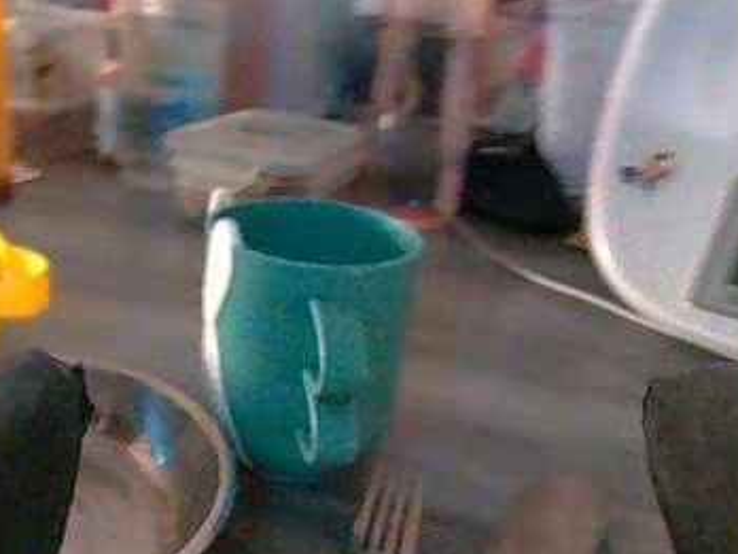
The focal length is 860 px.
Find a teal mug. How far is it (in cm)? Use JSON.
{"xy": [308, 283], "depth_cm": 27.3}
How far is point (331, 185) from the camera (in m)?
0.590
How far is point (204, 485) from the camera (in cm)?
27.8
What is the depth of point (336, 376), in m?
0.262
